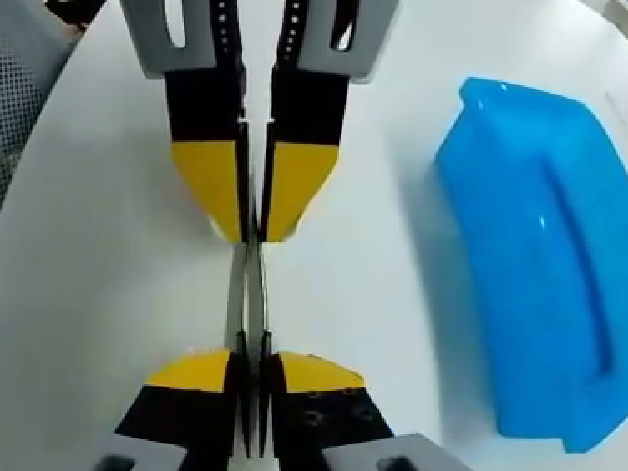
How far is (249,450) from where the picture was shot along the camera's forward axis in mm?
113

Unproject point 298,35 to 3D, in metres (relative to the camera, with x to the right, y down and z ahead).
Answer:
(-0.003, -0.054, 0.085)

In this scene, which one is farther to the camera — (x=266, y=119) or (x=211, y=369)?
(x=266, y=119)

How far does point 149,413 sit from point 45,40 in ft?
0.80

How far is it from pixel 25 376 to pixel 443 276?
0.614 feet

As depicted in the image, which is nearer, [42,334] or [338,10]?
[338,10]

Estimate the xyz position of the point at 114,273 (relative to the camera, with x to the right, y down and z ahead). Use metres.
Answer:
(-0.081, 0.017, 0.128)

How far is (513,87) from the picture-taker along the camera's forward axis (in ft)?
0.49

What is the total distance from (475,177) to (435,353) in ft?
0.27

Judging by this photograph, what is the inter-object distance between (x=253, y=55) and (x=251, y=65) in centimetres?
1.1

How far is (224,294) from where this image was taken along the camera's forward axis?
0.14 m

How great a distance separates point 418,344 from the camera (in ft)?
0.46

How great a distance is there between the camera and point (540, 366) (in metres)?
0.11

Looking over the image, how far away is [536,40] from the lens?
1.042 feet

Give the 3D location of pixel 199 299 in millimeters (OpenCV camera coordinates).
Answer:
(-44, 26, 132)

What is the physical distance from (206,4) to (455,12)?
12.91 inches

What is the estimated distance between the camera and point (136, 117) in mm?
164

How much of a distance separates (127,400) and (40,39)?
229 mm

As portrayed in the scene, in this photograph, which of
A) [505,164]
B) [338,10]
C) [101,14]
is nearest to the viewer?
[338,10]

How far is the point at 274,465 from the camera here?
0.363 feet

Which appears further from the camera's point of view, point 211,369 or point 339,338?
point 339,338

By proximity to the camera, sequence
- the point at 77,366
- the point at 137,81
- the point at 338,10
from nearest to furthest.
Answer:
the point at 338,10 < the point at 77,366 < the point at 137,81

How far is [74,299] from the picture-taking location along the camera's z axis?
119 mm
